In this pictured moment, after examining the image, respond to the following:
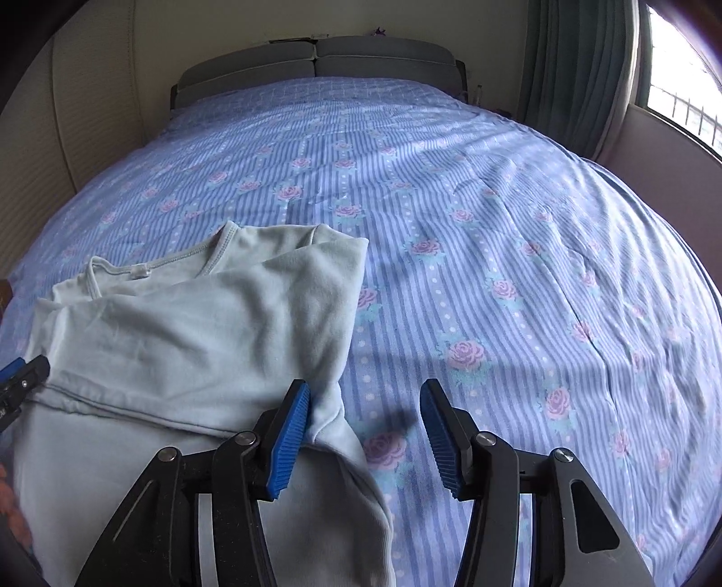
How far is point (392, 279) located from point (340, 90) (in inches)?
46.55

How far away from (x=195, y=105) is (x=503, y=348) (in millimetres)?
1726

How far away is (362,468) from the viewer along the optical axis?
0.101m

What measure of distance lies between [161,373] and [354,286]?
0.402 ft

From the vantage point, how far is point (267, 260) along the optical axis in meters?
0.174

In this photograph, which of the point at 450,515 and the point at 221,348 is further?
the point at 221,348

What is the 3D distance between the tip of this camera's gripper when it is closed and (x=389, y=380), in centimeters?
1.1

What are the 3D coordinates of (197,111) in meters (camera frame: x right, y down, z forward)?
(-0.831, -0.989, 0.919)

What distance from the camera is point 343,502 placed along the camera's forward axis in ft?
0.317

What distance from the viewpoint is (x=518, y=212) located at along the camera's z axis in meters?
0.238

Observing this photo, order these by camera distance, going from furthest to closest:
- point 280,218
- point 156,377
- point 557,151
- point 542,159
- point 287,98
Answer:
point 287,98, point 557,151, point 542,159, point 280,218, point 156,377

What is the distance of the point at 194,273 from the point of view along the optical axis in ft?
0.575

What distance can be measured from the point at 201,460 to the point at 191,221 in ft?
0.724

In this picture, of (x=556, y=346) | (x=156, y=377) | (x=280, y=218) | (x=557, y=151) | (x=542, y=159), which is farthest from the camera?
(x=557, y=151)

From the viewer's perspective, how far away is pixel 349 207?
0.714 ft

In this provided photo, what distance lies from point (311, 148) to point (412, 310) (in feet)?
0.892

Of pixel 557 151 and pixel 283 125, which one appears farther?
pixel 557 151

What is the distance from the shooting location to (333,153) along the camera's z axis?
295 mm

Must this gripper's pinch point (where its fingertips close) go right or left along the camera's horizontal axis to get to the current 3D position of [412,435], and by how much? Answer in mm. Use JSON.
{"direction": "right", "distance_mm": 20}

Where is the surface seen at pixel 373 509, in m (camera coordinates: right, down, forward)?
(0.003, 0.082, 0.093)

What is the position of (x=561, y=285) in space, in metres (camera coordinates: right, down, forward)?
(0.155, -0.020, 0.179)

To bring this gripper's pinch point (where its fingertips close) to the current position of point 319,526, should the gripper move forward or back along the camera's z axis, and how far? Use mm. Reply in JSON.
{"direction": "back", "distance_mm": 40}

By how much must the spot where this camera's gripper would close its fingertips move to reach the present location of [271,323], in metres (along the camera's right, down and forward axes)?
(-0.052, -0.030, 0.017)

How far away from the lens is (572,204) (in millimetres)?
270

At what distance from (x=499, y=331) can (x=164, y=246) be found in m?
0.268

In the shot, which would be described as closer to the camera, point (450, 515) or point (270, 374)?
point (450, 515)

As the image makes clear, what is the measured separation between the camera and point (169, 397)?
0.370ft
